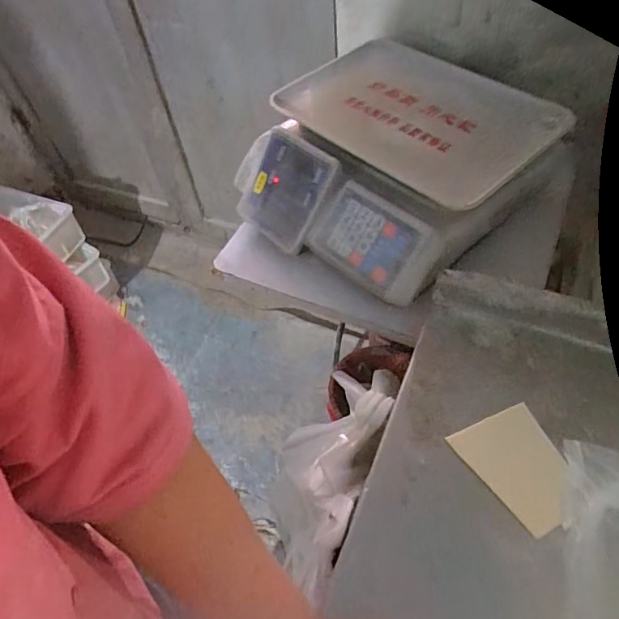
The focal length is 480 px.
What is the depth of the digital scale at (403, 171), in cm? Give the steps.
Endpoints: (270, 96), (510, 214)
Physical size ≈ 35.7 cm
Size in the image = √((510 - 270)² + (214 - 96)²) = 267 px
Depth = focal length × physical size / size in the image = 480 × 35.7 / 267 = 64.2 cm
